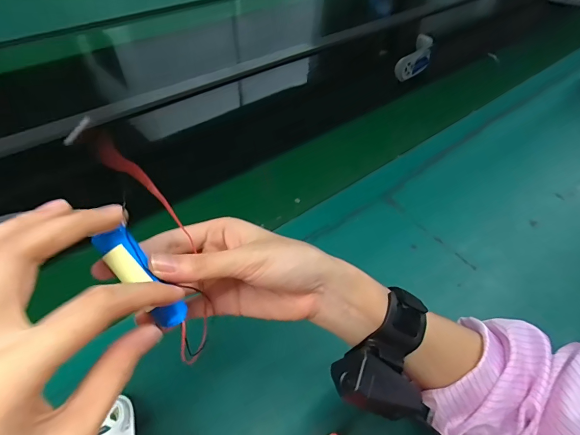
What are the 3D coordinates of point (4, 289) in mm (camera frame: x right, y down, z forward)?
(-114, 29, 139)

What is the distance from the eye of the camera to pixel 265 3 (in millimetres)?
1557

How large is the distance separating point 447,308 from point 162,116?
1808mm

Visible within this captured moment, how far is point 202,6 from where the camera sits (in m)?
1.510

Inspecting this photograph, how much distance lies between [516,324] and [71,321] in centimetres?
33.5

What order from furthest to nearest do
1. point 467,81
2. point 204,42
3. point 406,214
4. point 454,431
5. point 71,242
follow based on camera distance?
point 204,42 → point 467,81 → point 406,214 → point 454,431 → point 71,242

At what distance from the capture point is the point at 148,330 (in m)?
0.187

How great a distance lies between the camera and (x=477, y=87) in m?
1.028

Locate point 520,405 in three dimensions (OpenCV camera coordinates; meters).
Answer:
(0.183, 0.150, 0.277)

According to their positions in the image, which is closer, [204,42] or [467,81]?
[467,81]

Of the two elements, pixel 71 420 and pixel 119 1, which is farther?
pixel 119 1

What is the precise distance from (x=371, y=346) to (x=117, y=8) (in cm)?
164.3

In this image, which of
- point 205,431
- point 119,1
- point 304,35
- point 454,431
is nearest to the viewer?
point 454,431

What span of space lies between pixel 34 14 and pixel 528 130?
1.575m

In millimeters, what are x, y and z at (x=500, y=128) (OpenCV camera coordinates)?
(498, -210, 824)

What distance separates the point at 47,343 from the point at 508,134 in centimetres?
92.9

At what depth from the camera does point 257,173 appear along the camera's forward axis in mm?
572

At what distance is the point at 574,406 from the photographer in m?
0.250

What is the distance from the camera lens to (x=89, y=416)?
0.148 m

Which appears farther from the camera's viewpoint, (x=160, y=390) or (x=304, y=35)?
(x=304, y=35)

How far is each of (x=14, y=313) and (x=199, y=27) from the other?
1712 mm

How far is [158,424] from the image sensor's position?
32.5cm

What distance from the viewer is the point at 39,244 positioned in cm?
15.1
